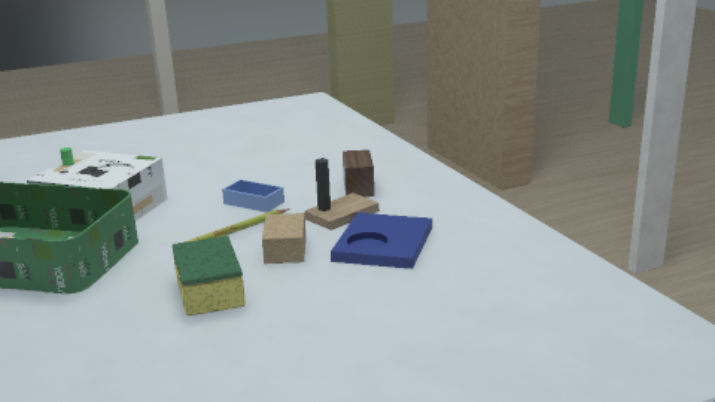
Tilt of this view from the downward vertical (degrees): 68°
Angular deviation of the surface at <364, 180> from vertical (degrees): 0°
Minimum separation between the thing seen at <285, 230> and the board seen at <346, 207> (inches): 1.3 inches
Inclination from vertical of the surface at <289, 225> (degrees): 90°
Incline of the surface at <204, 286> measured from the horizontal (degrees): 88°
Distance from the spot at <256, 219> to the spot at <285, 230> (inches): 3.9 inches
